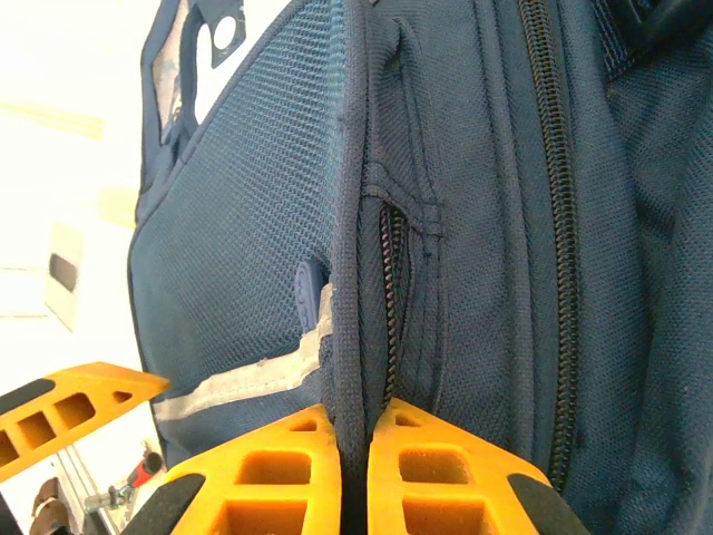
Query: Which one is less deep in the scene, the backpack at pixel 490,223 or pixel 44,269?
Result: backpack at pixel 490,223
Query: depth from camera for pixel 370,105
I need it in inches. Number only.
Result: 3.4
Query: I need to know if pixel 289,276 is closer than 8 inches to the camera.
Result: yes
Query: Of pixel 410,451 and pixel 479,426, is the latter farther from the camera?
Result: yes
